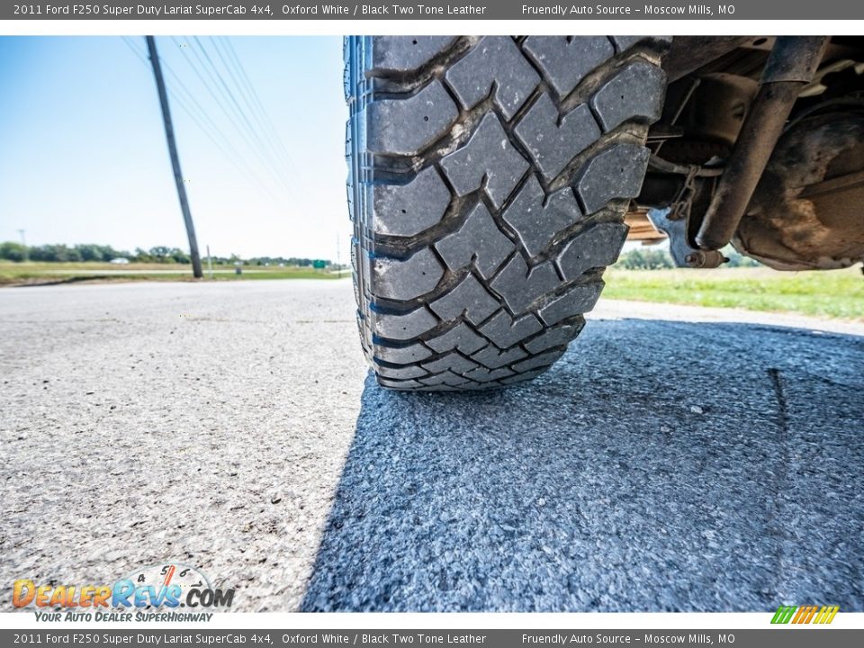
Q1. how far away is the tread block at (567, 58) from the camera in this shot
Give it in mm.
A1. 370 mm.

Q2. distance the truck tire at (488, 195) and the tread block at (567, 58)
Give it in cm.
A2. 13.2 cm.

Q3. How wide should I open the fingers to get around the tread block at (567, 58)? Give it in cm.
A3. 5.0 cm.

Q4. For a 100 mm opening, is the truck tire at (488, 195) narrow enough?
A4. No.

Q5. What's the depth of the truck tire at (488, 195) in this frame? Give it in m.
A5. 0.402 m.

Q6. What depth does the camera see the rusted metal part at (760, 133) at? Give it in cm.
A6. 51.7 cm.

